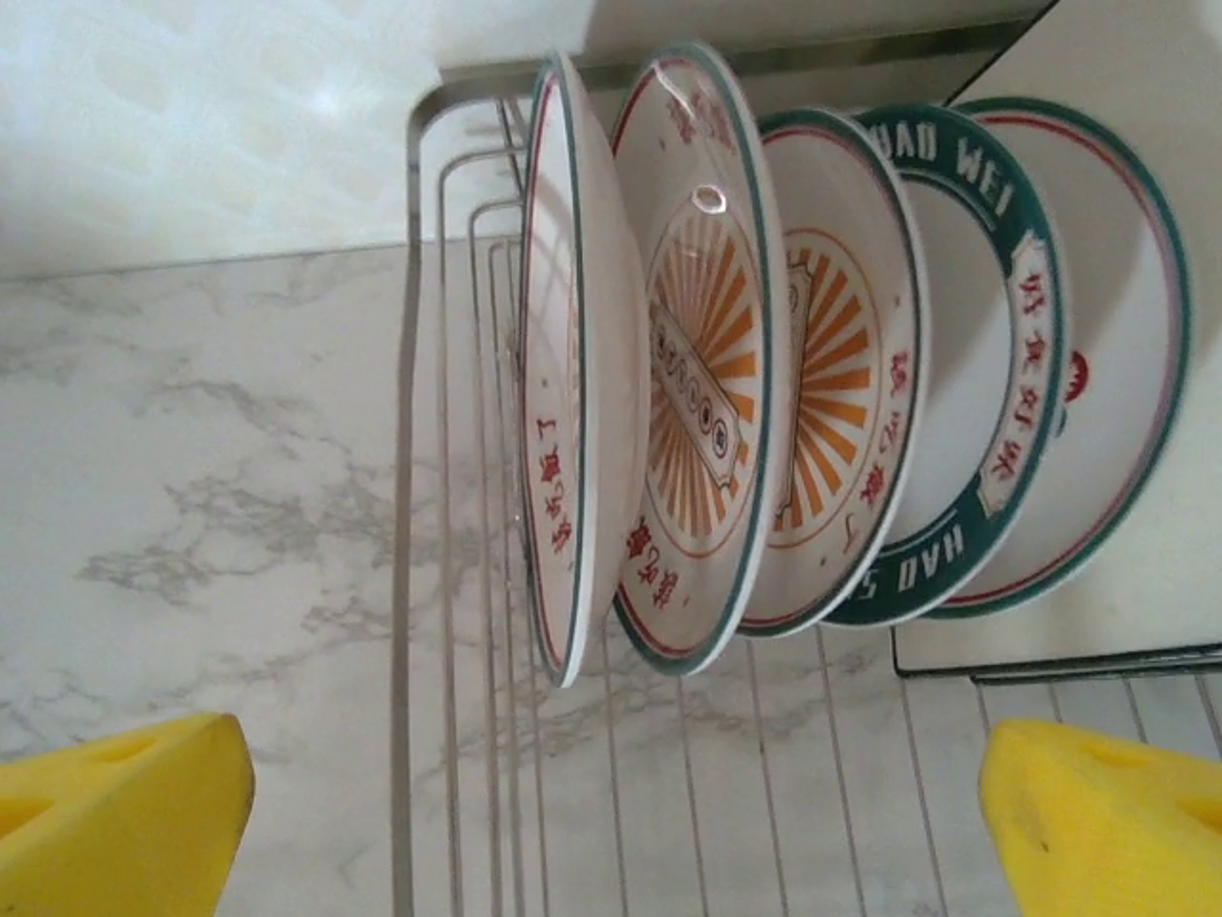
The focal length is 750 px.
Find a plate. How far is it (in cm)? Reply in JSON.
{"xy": [690, 153], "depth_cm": 24.6}
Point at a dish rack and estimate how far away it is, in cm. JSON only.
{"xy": [791, 778], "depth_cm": 31.8}
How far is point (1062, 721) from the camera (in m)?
0.318
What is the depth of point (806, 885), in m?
0.306
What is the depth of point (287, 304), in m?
0.400
